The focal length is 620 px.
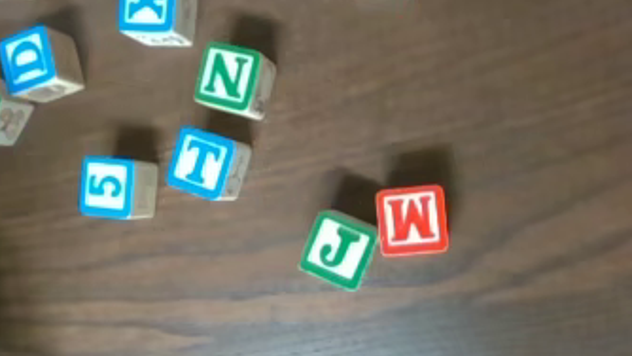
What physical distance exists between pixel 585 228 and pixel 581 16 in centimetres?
9.9

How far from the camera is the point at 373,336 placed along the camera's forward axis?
31.5 cm

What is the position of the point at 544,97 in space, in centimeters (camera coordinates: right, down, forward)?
(10.7, -3.7, 30.5)

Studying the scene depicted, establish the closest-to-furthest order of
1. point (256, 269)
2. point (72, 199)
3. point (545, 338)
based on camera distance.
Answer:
point (545, 338), point (256, 269), point (72, 199)

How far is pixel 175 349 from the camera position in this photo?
335 mm

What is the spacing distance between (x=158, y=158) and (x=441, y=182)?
154 mm

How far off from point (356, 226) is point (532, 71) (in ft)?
0.37

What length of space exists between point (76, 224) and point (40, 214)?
0.03 meters

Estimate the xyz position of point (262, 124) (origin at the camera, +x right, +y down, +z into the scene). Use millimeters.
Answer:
(-29, -28, 330)

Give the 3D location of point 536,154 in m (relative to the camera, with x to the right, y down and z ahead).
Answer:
(0.104, -0.011, 0.304)

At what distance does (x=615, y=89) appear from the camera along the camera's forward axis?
11.78 inches

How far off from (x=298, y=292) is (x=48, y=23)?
8.41 inches

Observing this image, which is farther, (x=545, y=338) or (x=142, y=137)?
(x=142, y=137)

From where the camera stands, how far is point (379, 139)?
1.044 ft

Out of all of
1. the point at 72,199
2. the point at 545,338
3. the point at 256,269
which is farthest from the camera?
the point at 72,199

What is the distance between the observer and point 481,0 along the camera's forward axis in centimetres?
31.2

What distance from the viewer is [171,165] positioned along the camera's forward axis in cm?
30.6

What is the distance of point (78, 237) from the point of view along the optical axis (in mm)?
348

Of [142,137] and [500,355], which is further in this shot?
[142,137]

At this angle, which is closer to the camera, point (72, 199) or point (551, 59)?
point (551, 59)

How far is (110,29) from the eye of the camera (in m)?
0.35

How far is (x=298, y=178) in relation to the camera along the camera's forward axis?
0.33 meters

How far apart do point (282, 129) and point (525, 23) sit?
127 mm
